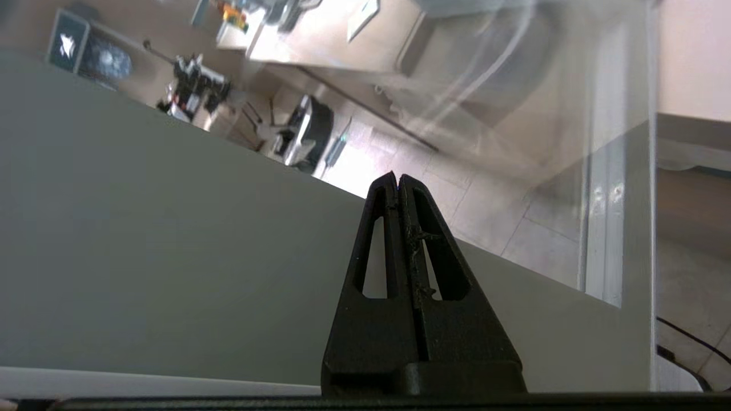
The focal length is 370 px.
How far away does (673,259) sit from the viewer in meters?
1.033

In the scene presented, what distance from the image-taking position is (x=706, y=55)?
1.068 feet

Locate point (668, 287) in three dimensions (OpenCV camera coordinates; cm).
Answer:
(84.6, 22.6, 102.8)

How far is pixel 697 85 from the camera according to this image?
325mm

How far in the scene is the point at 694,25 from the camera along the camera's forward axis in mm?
339

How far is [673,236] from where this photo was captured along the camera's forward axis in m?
0.979

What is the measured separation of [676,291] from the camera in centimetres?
101.2

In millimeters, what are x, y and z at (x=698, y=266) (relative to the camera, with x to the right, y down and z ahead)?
(891, 158, 984)

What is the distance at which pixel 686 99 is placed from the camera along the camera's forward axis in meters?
0.327

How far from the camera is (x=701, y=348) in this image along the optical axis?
0.945 metres

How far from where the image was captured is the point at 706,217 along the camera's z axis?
687 mm

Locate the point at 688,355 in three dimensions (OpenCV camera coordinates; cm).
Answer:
(83.9, 38.7, 95.7)
